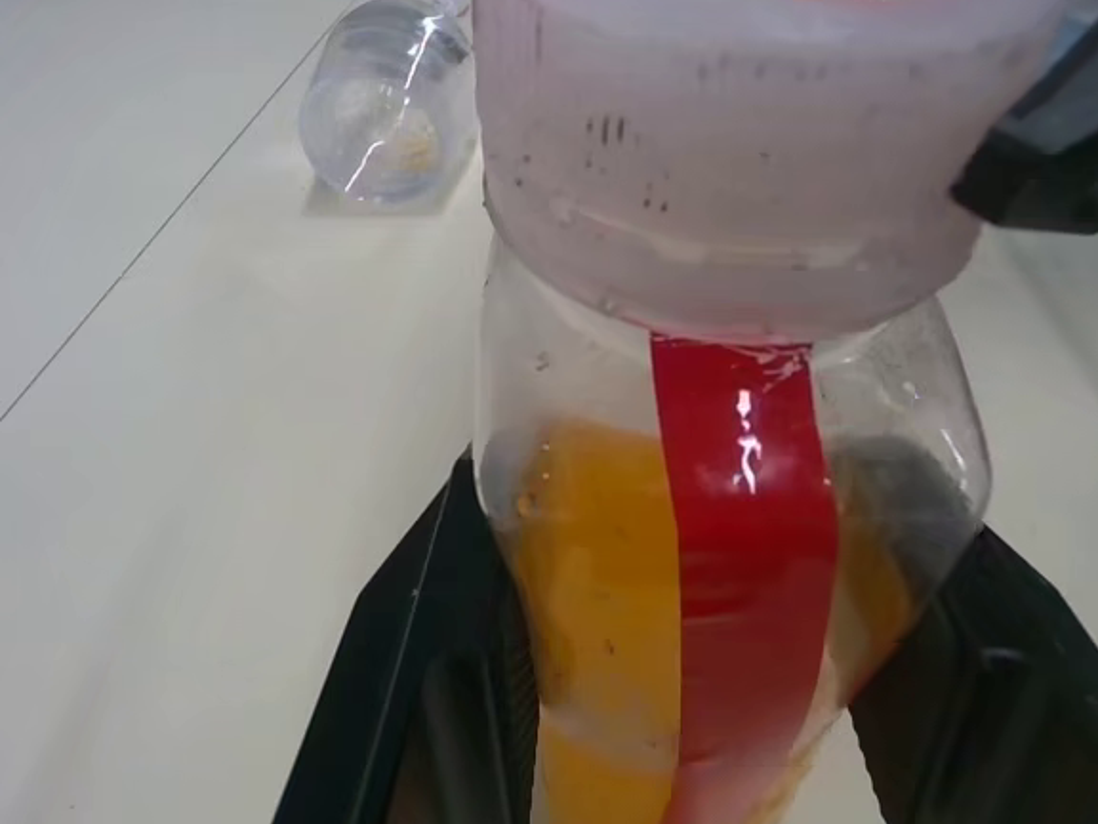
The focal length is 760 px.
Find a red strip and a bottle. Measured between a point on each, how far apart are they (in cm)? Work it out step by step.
Red strip: at (748, 674), depth ≈ 6.3 cm
Bottle: at (731, 592), depth ≈ 5.9 cm
Gap across the image ≈ 0.9 cm
Depth gap = 6.3 - 5.9 = 0.4 cm
Straight-line distance = √(gap across the image² + depth gap²) = √(0.9² + 0.4²) = 1.0 cm
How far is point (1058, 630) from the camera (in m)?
0.063
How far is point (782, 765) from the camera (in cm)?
7.4
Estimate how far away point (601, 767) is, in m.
0.075
